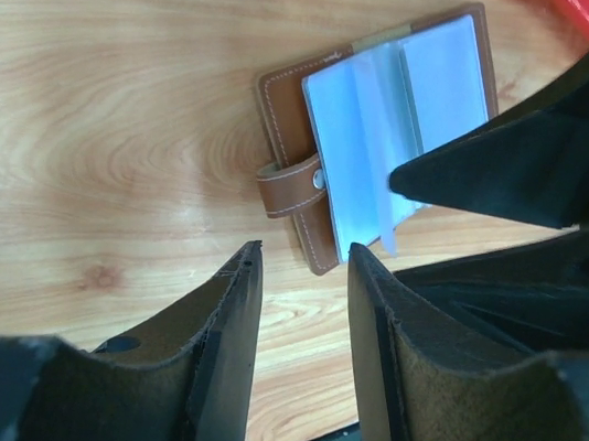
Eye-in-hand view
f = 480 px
Input: Quick one: lateral offset from the jaws to the card holder at (291,180), in centimeters? Number only. Positive means right.
Output: -0.6
